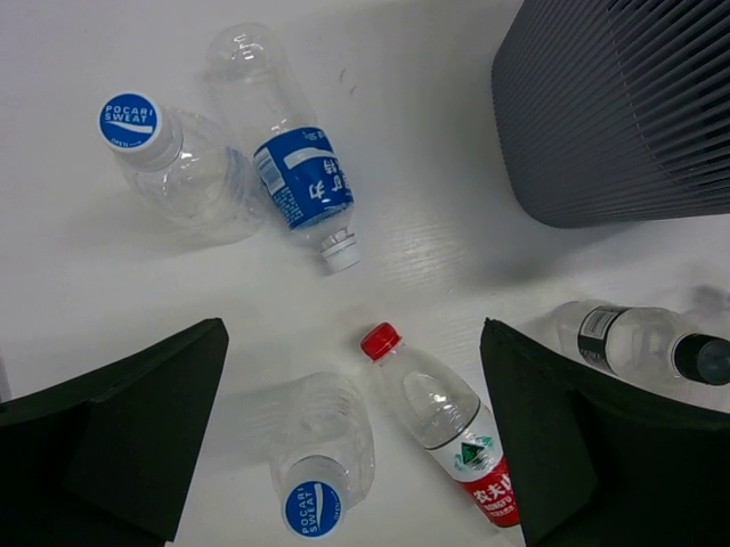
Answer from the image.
Q1. Along the viewing direction, how far away is the point at (155,452)? (Unit: cm) Tell me briefly.
A1. 10.3 centimetres.

Q2. Find the distance between the point at (201,315) and the camera. (Unit: cm) Tell me briefly.
A2. Looks like 40.0 centimetres.

Q3. Do you think the point at (405,396) or the point at (163,132) is closer to the camera? Tell me briefly.
A3. The point at (163,132) is nearer.

